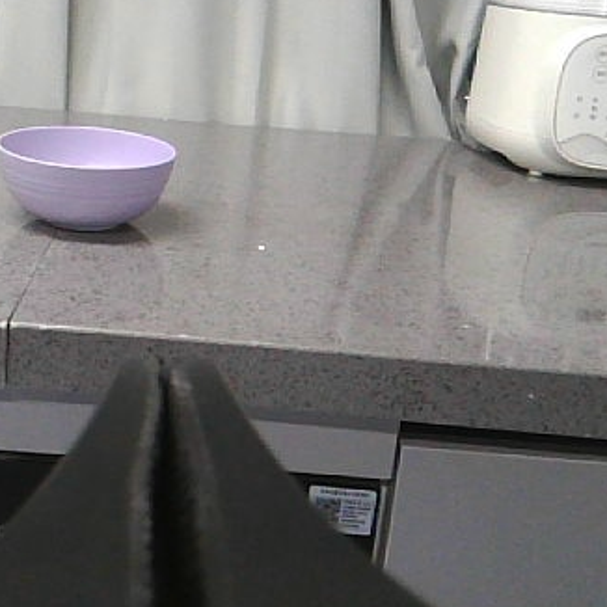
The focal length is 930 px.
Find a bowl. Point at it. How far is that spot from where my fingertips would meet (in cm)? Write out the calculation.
Where the fingertips would meet: at (170, 428), depth: about 12.0 cm
Bowl: at (80, 177), depth: about 63.1 cm
Forward = object depth - fingertip depth = 63.1 - 12.0 = 51.1 cm
Right of the fingertips: about -6.0 cm
Down from the fingertips: about -4.2 cm
Total distance = sqrt(forward^2 + right^2 + down^2) = sqrt(51.1^2 + (-6.0)^2 + (-4.2)^2) = 51.6 cm
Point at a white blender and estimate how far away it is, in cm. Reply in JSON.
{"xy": [593, 58], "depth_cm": 89.0}
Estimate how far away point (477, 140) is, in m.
1.059
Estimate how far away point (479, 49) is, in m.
1.046
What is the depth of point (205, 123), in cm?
112.4
